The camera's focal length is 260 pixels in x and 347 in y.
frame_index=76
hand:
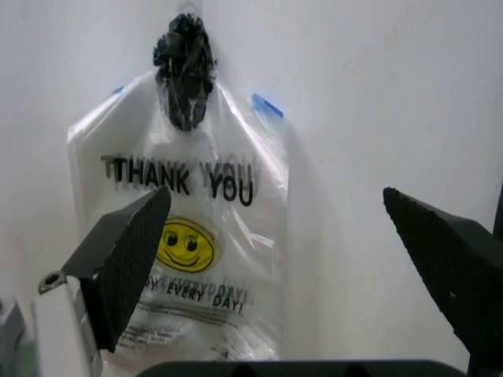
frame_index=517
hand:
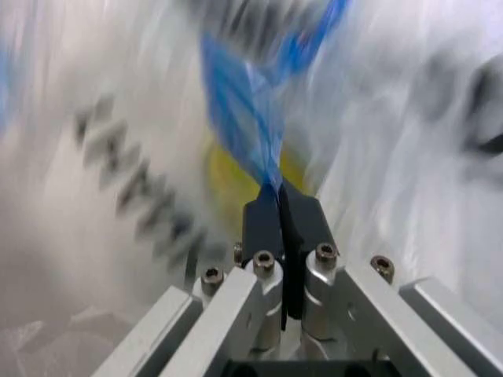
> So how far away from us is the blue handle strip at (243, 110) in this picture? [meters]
It's about 0.139 m away.
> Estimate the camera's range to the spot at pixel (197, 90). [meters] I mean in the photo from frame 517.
It's about 0.223 m away.
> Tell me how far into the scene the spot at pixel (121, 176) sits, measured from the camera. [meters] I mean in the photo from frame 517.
The depth is 0.229 m.
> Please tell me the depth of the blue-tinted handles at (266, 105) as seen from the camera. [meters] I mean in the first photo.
0.393 m.
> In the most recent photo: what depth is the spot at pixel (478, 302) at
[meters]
Depth: 0.109 m.
